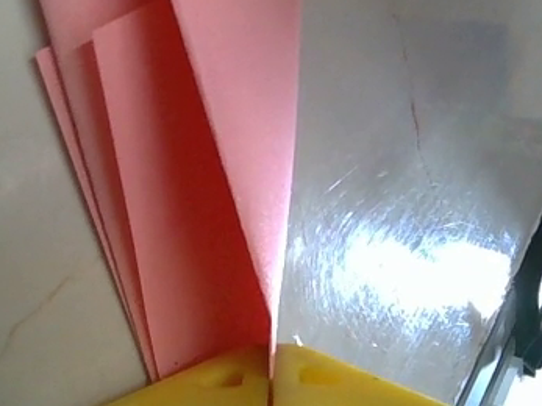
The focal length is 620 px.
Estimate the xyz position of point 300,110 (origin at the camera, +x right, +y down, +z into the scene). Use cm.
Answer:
(0.5, -1.5, 10.2)

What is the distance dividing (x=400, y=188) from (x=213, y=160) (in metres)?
0.075

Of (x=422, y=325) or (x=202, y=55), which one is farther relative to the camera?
(x=422, y=325)

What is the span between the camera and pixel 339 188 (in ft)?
0.389

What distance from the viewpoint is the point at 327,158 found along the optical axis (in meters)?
0.113

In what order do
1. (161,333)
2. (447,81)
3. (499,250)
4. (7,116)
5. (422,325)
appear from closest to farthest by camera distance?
(7,116)
(161,333)
(447,81)
(422,325)
(499,250)

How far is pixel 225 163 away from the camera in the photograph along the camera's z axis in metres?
0.079

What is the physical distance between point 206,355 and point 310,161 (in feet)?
0.124

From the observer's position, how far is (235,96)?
0.079 metres

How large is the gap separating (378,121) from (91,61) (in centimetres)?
7.7

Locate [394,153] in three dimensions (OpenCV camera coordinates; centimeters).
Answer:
(2.8, -1.1, 13.8)

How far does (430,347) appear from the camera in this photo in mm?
188

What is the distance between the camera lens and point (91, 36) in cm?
6.2

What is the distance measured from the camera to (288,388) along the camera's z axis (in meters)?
0.078

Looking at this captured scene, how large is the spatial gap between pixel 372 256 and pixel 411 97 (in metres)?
0.037

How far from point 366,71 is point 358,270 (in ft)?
0.141

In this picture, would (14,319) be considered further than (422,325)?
No

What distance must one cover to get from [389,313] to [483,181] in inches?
2.82

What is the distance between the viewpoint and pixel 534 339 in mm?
292

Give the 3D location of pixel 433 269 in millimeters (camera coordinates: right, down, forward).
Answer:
(46, 19, 177)

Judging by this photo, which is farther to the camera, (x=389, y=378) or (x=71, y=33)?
(x=389, y=378)

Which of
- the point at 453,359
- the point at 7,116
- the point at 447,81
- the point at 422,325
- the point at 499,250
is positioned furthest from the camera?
the point at 499,250

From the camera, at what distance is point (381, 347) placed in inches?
6.09
